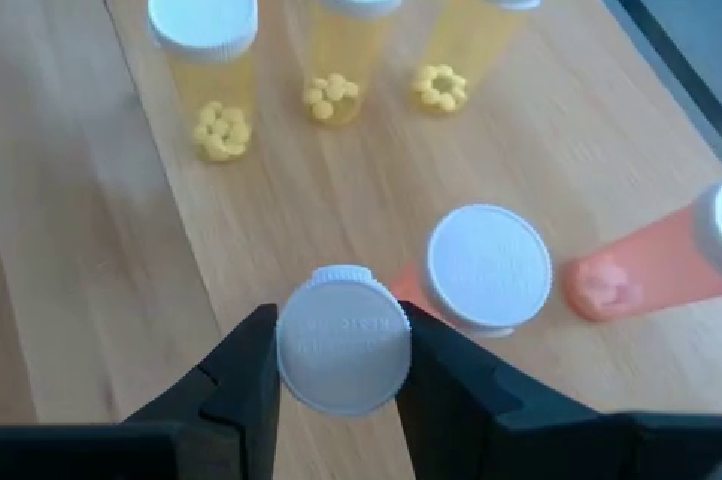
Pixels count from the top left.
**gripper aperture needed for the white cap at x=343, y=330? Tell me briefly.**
It measures about 0.9 inches.

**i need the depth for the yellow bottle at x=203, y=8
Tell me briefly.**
Looks like 4.5 inches.

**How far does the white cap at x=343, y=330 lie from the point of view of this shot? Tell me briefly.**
3.5 inches, roughly.

